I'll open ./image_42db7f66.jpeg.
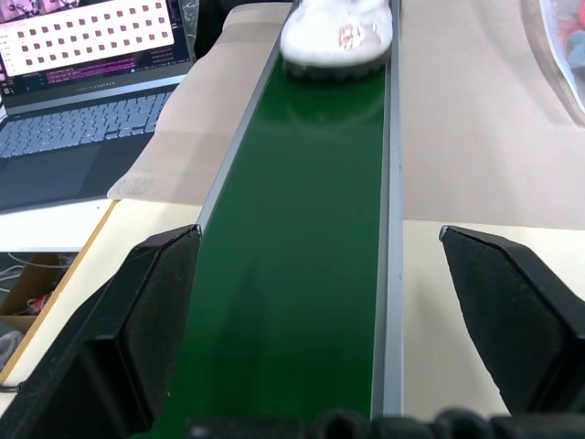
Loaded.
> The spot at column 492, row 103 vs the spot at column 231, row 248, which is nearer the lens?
The spot at column 231, row 248.
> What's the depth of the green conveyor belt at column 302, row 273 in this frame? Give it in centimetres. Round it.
14cm.
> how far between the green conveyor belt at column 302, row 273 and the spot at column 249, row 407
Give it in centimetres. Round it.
5cm.
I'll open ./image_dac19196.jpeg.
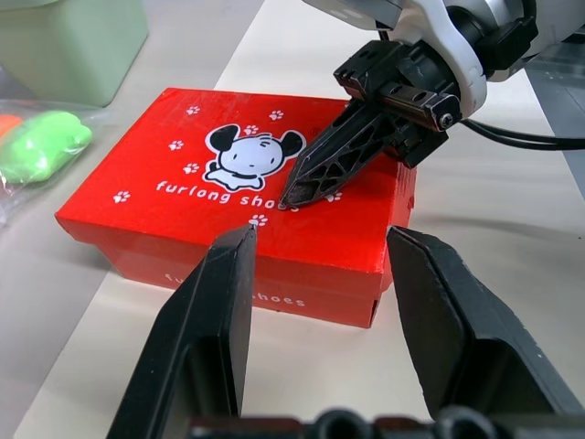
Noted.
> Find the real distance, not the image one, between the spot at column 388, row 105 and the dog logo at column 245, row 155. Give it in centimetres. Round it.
11cm.
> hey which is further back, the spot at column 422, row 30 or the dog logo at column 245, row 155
The dog logo at column 245, row 155.
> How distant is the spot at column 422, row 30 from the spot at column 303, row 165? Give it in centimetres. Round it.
9cm.
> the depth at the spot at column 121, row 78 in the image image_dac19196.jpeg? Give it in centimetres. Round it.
47cm.
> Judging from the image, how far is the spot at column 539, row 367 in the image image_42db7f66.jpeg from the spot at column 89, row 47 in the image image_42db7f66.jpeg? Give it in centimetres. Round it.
67cm.
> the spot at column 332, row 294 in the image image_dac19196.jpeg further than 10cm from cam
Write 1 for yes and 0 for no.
1
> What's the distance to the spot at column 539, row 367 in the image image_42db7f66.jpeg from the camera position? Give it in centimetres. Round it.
7cm.
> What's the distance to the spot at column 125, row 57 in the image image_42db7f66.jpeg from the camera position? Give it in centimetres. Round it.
56cm.
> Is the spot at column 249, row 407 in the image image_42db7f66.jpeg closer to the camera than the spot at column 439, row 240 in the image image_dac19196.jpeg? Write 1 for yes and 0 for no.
0
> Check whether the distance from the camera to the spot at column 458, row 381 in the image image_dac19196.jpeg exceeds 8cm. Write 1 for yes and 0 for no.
0
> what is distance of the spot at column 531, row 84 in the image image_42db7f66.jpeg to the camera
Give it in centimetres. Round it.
32cm.
